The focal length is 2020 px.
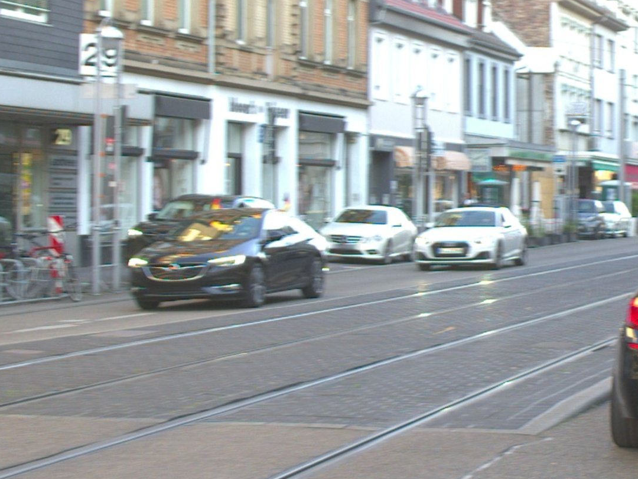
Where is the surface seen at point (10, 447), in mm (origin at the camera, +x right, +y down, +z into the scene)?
(-1842, 1239, 12200)

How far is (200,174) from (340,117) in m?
9.09

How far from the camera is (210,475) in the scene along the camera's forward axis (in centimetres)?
1103

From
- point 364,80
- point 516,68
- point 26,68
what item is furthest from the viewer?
point 516,68

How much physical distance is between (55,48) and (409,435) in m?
27.6

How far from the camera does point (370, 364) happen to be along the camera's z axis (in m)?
18.2

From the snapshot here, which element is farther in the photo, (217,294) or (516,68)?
(516,68)

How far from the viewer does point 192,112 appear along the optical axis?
152 ft

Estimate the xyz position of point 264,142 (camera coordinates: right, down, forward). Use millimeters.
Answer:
(-1398, -2452, 51838)

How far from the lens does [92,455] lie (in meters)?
11.8

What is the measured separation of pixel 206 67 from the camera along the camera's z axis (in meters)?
47.4

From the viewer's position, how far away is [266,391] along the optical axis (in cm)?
1569

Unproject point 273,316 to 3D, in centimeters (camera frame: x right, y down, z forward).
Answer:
(-57, 95, 2542)

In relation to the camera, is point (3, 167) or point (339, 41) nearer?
point (3, 167)

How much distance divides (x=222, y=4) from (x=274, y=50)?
3.20m

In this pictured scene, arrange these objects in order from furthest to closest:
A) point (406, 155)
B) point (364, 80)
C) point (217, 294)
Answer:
point (406, 155), point (364, 80), point (217, 294)

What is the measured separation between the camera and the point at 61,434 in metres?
12.8

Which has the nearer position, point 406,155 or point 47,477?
point 47,477

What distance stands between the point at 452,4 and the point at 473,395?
57.0 meters

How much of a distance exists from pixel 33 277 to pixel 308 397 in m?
16.8

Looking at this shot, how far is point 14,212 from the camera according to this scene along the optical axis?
126 ft

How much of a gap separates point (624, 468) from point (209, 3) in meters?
37.5

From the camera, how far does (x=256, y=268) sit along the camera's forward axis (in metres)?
29.0
